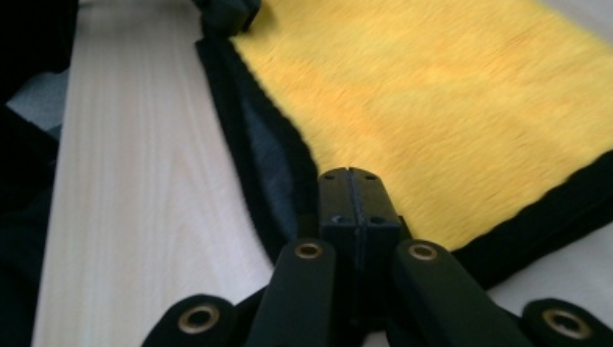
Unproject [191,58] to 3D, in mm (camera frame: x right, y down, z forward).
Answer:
(-74, -74, 220)

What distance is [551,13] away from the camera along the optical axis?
0.17 metres

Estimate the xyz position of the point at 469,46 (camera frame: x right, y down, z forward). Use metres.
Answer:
(0.079, -0.062, 0.161)

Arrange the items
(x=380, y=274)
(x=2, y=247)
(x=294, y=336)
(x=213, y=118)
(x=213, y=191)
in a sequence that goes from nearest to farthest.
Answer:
(x=294, y=336) < (x=380, y=274) < (x=213, y=191) < (x=213, y=118) < (x=2, y=247)

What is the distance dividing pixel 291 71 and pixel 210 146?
0.185ft

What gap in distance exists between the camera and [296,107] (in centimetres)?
16.0

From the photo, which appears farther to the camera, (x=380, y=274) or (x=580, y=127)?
(x=580, y=127)

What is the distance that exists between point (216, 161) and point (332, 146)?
0.204 feet

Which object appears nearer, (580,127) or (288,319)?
(288,319)

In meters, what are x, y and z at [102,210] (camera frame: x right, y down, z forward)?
(-0.100, 0.018, 0.167)

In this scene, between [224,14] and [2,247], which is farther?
[2,247]

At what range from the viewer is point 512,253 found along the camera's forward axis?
0.10m

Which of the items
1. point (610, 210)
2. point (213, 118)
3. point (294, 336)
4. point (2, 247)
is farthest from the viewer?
point (2, 247)

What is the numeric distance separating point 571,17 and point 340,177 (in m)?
0.16

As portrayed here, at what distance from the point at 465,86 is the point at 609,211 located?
0.07 meters

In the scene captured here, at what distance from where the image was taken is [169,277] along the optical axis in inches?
5.51

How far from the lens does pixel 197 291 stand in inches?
5.27

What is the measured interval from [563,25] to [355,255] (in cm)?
17.0

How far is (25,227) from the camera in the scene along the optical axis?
277 mm

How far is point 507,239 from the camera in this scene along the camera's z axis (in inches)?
3.65

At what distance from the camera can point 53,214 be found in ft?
0.56

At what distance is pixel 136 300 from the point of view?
0.14m

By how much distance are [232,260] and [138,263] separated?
4.3 centimetres
